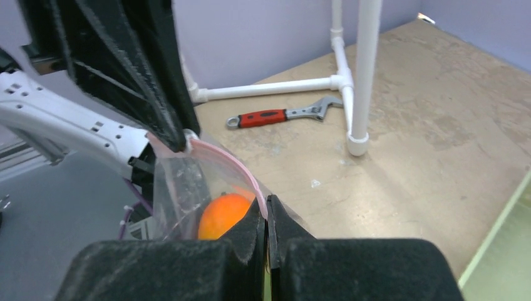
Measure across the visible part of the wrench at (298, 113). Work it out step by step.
Real span ≈ 24.7 cm
Endpoints: (231, 128), (342, 104)
Apparent span = sqrt((342 - 231)^2 + (128 - 104)^2) = 114 px
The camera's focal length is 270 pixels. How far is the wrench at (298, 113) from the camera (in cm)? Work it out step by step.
Depth = focal length * real span / apparent span = 270 * 24.7 / 114 = 58.5 cm
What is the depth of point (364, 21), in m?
0.312
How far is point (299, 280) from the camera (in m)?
0.033
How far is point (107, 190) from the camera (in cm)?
53.9
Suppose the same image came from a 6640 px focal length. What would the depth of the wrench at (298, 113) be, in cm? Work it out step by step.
Depth = focal length * real span / apparent span = 6640 * 24.7 / 114 = 1438.7 cm
